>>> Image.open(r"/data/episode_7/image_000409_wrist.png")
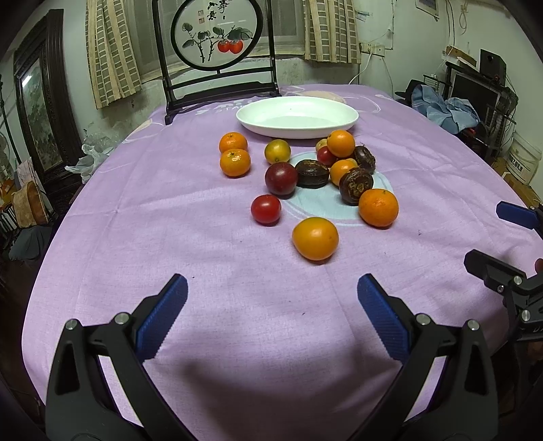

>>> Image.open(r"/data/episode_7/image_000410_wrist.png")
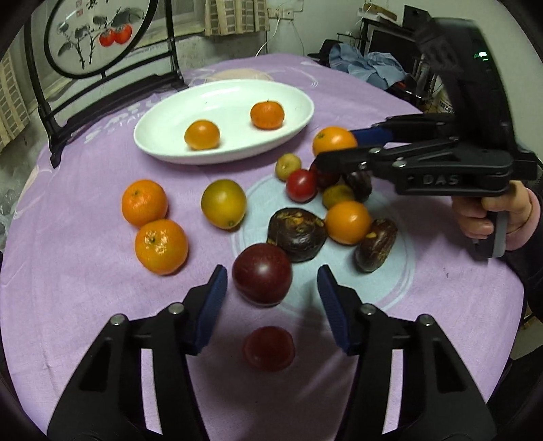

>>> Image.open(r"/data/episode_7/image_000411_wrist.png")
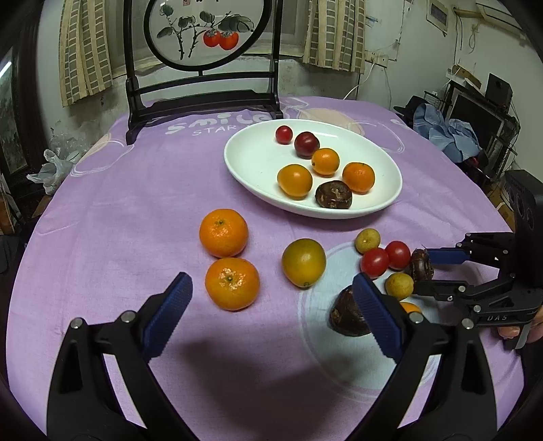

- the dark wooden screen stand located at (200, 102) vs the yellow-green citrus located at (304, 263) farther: The dark wooden screen stand
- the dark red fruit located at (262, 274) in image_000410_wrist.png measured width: 0.037 meters
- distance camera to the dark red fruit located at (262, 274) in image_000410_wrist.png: 0.116 meters
